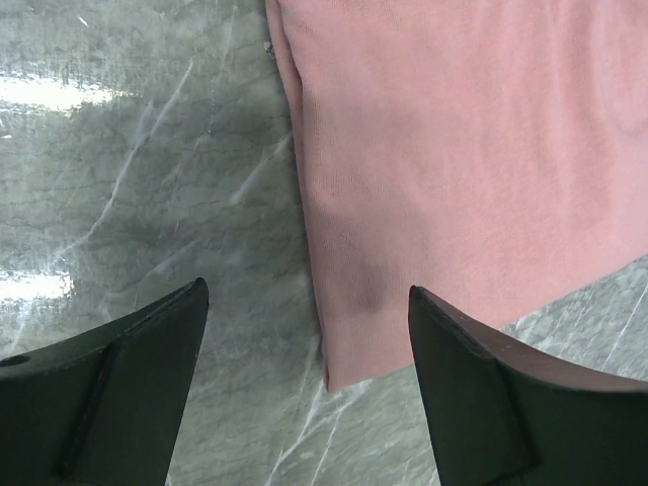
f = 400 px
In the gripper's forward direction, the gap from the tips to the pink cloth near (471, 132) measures 9.8 centimetres.
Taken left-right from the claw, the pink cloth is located 8.3 centimetres to the right.
